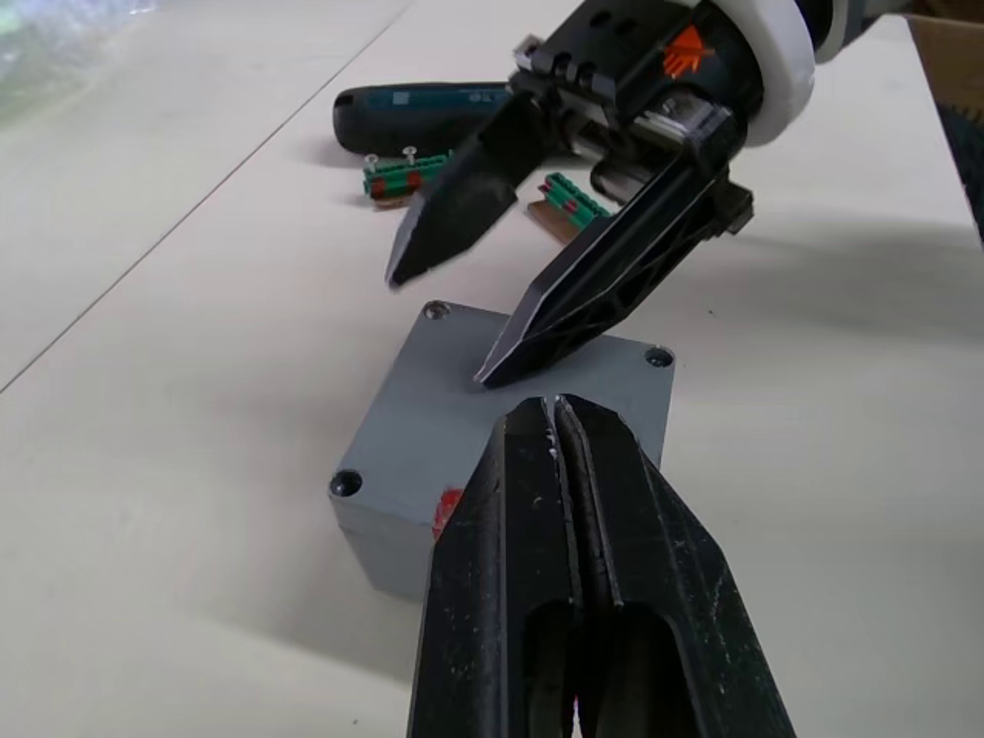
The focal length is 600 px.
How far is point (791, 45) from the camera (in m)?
0.15
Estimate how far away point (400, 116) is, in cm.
31.5
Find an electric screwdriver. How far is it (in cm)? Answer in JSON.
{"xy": [423, 113], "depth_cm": 31.5}
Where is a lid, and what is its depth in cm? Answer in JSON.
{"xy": [446, 403], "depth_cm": 16.0}
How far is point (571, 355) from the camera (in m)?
0.16
